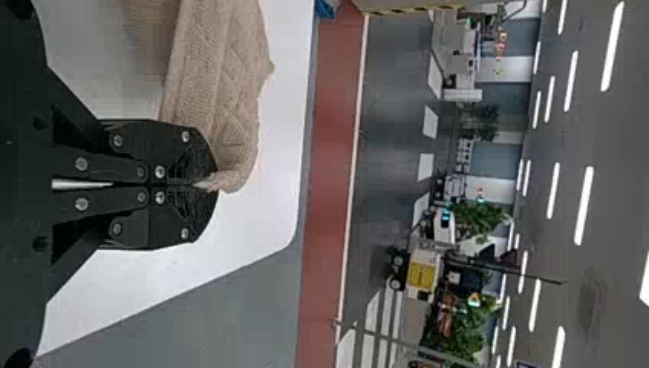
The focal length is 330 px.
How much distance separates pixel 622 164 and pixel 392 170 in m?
2.84

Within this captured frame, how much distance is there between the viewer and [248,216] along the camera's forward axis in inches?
17.56

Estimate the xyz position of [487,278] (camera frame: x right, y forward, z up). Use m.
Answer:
(6.013, 12.574, -3.637)

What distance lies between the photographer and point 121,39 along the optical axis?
0.30m

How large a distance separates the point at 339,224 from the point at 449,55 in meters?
6.17

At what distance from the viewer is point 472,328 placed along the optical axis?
35.538 ft

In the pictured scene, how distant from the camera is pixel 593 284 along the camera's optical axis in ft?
14.57

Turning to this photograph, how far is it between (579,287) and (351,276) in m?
3.85

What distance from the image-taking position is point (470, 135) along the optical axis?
1426.8 cm

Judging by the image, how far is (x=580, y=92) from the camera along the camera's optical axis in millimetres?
6487

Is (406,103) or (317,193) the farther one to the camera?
(406,103)

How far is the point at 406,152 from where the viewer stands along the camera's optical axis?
5399 mm

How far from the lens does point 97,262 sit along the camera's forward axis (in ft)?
0.90

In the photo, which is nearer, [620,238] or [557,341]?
[620,238]

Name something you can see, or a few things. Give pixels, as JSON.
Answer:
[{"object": "towel", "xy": [222, 85]}]

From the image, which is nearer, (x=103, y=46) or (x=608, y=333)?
(x=103, y=46)

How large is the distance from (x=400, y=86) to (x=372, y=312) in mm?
3133

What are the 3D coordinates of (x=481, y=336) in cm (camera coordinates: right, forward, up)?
(459.6, 997.7, -465.3)
